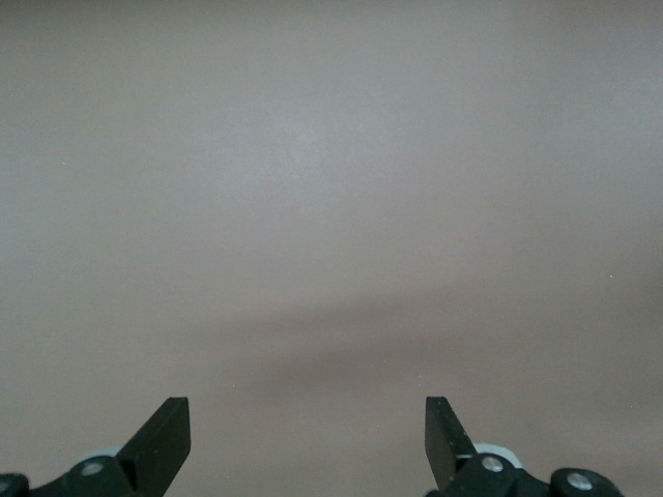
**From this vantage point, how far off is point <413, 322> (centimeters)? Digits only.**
62.0

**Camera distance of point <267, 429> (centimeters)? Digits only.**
63.0

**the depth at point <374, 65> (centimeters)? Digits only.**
57.5

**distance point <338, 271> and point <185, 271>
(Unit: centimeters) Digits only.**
22.7

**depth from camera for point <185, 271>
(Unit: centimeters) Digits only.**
59.8

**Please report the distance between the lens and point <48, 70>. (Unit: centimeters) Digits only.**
56.0

